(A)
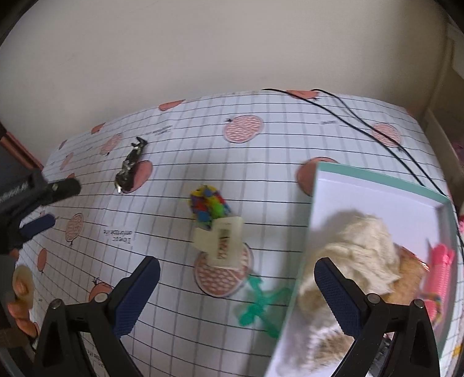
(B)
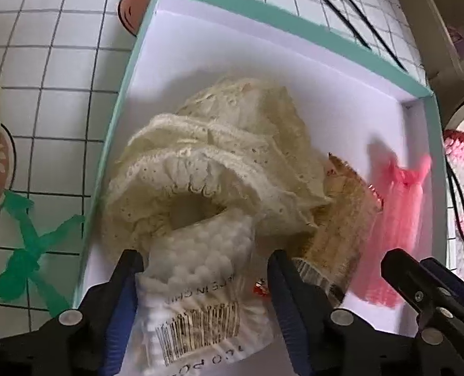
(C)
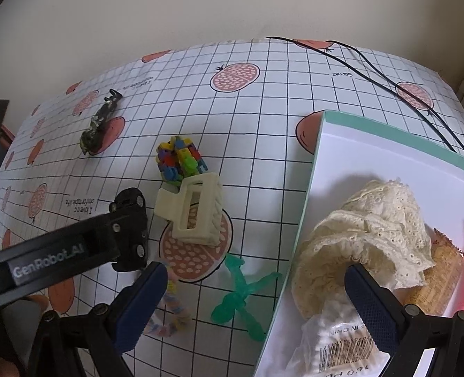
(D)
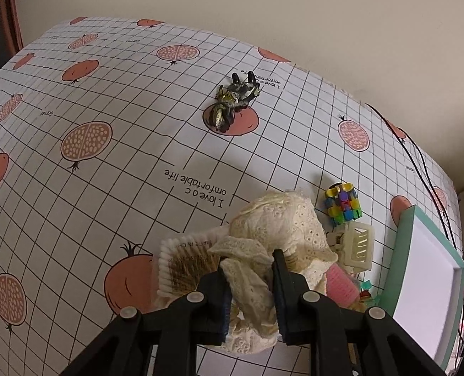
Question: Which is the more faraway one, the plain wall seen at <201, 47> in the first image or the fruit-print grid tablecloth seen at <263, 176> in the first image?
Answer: The plain wall.

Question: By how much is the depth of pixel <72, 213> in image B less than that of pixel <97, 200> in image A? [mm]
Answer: 156 millimeters.

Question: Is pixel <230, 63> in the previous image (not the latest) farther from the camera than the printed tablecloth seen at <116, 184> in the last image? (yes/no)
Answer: Yes.

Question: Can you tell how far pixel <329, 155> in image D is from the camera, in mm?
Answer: Approx. 272 millimeters.

